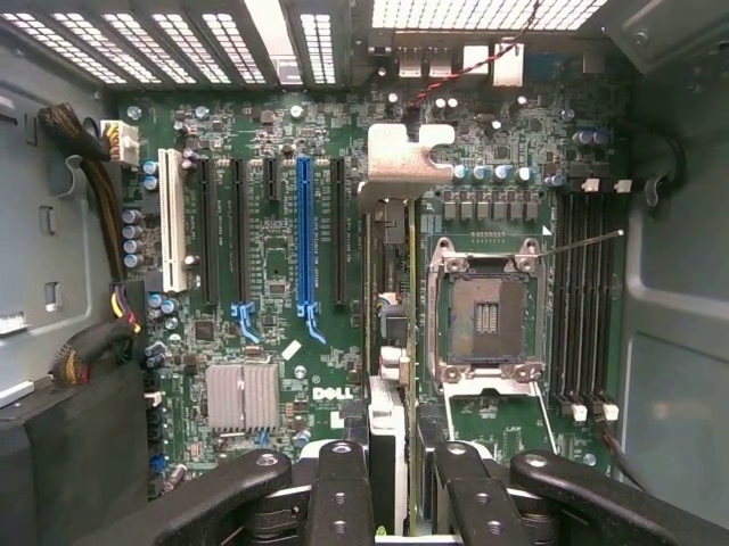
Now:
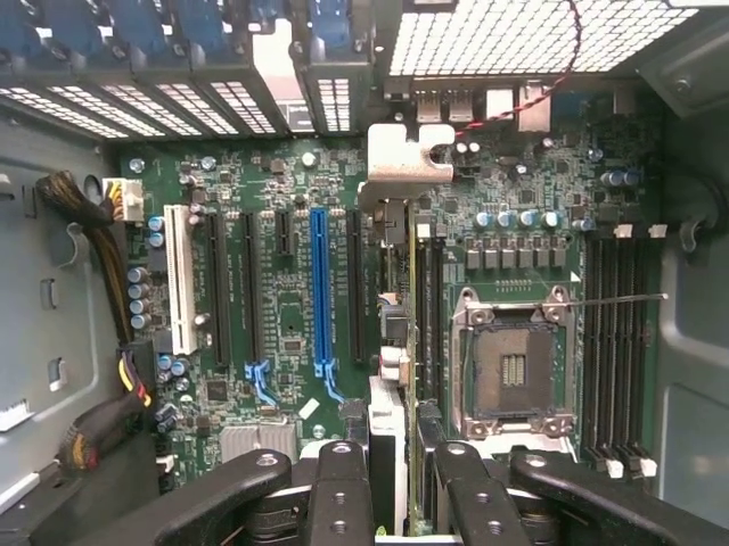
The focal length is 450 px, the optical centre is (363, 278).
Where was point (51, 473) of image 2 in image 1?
[45, 385]
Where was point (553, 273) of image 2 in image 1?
[525, 226]
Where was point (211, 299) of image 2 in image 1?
[201, 242]
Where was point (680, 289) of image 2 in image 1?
[645, 244]
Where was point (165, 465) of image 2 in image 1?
[153, 400]
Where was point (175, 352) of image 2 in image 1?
[166, 289]
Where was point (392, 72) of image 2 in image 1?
[374, 23]
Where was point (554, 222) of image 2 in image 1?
[527, 176]
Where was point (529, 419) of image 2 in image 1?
[500, 365]
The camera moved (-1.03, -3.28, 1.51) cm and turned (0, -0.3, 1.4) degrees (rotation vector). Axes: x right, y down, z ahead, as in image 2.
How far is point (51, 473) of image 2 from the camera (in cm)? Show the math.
Same point in image 1: (45, 385)
Lens distortion: small
Corrected for the turn = (45, 385) rotated by (0, 0.3, -1.4) degrees = (51, 392)
Parallax in y = 392 - 473 = -81 px
Pixels from centre = 392 - 278 = 114 px
Depth = (focal length * move down - pixels from centre * move ahead) / parallax = (450 * (-3.28) - 114 * 1.51) / (-81) = (-1476 - 172.14) / (-81) = -1648.14 / (-81) = 20.3 cm
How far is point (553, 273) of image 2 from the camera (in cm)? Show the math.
Same point in image 1: (525, 226)
Lens distortion: small
Corrected for the turn = (525, 226) rotated by (0, 0.3, -1.4) degrees = (526, 222)
Parallax in y = 222 - 273 = -51 px
Pixels from centre = 222 - 278 = -56 px
Depth = (focal length * move down - pixels from centre * move ahead) / parallax = (450 * (-3.28) - (-56) * 1.51) / (-51) = (-1476 - (-84.56)) / (-51) = -1391.44 / (-51) = 27.3 cm
